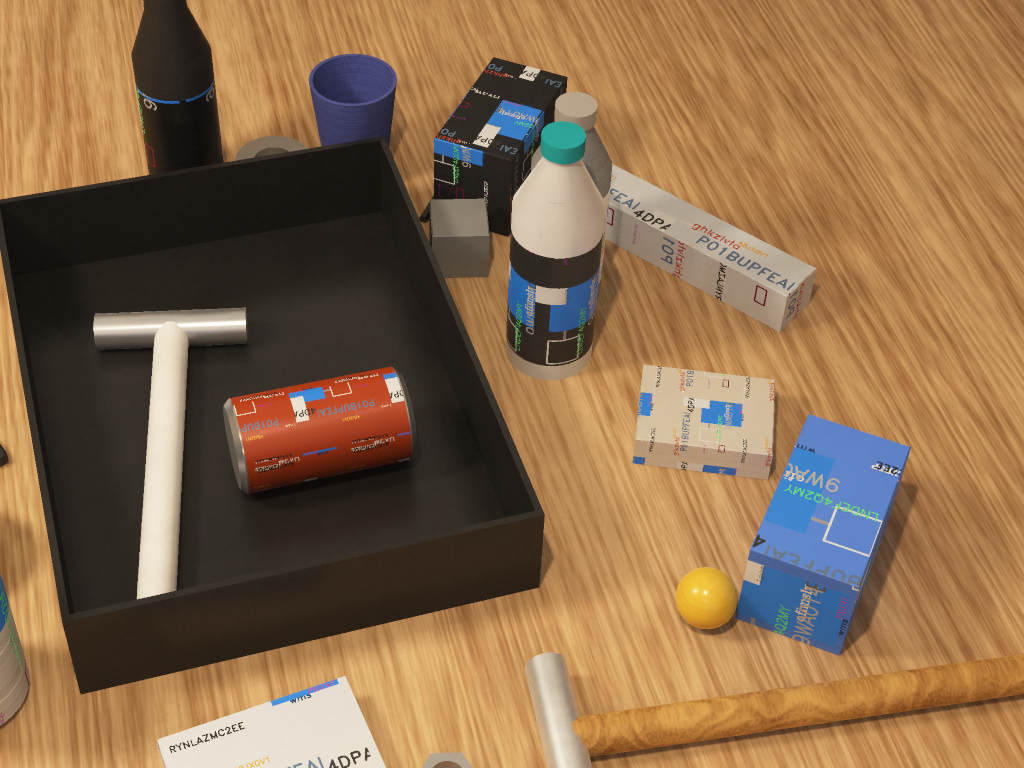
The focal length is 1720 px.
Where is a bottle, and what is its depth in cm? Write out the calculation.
Position in the image: (554, 260)
Edges: (510, 247), (600, 253)
Size in pixels = sqrt((600 - 510)**2 + (253 - 247)**2) = 90 px
Physical size ~ 6.3 cm
Depth = focal length * physical size / size in pixels = 1720 * 6.3 / 90 = 120.4 cm
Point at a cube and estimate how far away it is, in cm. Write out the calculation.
Position in the image: (460, 237)
Edges: (460, 199), (460, 277)
Size in pixels = 277 - 199 = 78 px
Physical size ~ 6.1 cm
Depth = focal length * physical size / size in pixels = 1720 * 6.1 / 78 = 134.5 cm
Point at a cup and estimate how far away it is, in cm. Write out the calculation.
Position in the image: (353, 88)
Edges: (312, 100), (394, 100)
Size in pixels = 394 - 312 = 82 px
Physical size ~ 6.4 cm
Depth = focal length * physical size / size in pixels = 1720 * 6.4 / 82 = 134.2 cm
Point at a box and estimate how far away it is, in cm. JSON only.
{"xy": [495, 137], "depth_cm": 134.3}
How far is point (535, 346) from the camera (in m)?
1.248
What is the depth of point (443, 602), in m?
1.115
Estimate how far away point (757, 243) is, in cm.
132.8
